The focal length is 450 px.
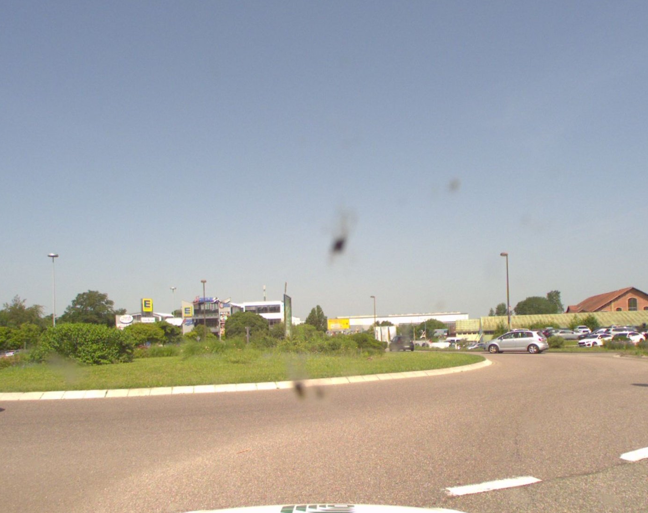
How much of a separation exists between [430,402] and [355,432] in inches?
117

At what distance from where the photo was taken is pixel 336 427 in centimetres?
659

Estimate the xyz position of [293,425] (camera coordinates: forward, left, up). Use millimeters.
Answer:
(6804, 489, -2619)

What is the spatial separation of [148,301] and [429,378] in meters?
62.2

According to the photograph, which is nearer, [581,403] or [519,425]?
[519,425]

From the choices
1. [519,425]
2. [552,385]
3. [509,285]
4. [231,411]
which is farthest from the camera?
[509,285]

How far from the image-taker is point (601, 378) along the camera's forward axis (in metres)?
12.5

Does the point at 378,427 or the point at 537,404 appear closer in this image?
the point at 378,427

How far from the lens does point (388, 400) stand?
29.5 feet

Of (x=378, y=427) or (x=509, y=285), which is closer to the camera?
(x=378, y=427)

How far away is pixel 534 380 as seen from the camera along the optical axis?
12.1 metres

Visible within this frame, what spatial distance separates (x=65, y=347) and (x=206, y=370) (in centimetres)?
714

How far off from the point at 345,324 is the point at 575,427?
42.4 meters

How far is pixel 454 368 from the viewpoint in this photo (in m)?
15.1

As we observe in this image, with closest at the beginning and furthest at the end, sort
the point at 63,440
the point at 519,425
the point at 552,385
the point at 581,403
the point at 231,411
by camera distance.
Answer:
1. the point at 63,440
2. the point at 519,425
3. the point at 231,411
4. the point at 581,403
5. the point at 552,385

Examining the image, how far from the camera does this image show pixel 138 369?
1465 centimetres

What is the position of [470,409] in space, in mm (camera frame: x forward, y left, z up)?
(7944, -2642, -2720)

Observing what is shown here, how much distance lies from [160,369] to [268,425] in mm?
8749

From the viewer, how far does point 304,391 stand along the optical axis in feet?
34.1

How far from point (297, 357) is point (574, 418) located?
10.8 metres

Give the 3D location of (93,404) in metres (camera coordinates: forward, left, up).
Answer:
(8.99, 4.85, -3.03)

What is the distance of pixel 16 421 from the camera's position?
7505 millimetres

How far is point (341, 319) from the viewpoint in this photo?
48.5 meters
